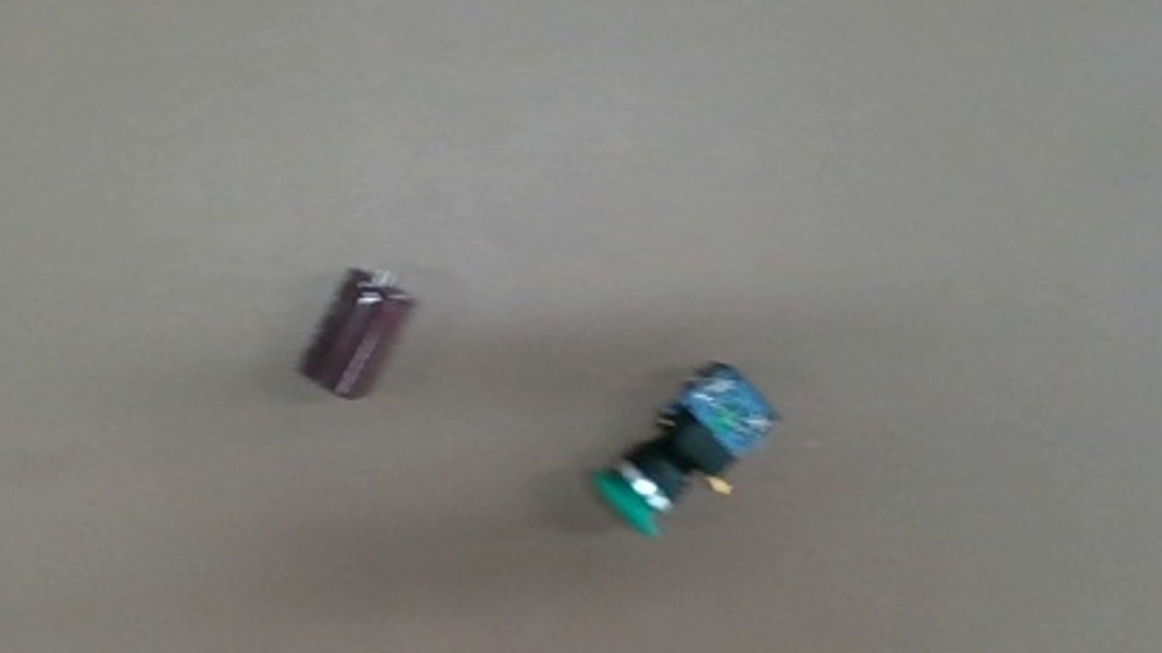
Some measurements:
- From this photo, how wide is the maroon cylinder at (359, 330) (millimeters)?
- 32 millimeters wide.
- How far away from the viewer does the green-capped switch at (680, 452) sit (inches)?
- 18.9 inches or so.
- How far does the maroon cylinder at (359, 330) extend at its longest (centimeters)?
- That's around 5.3 centimeters.
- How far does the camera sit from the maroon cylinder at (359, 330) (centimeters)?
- Maybe 46.8 centimeters.
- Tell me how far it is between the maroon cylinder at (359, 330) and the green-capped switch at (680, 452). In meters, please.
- roughly 0.149 meters
